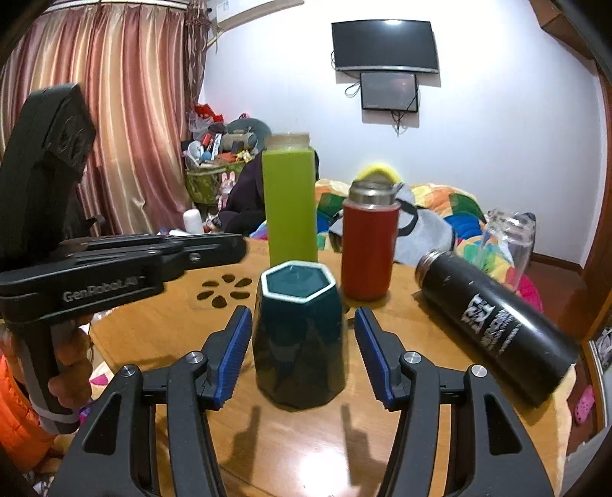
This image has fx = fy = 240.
farther of the spot at (x=163, y=76) and the spot at (x=153, y=397) = The spot at (x=163, y=76).
farther target (the spot at (x=355, y=103), the spot at (x=453, y=215)) = The spot at (x=355, y=103).
the spot at (x=355, y=172) distance to camera = 1.72 meters.
the spot at (x=479, y=249) z distance from camera = 0.22 meters.
the spot at (x=379, y=92) depth estimate = 1.28 meters.
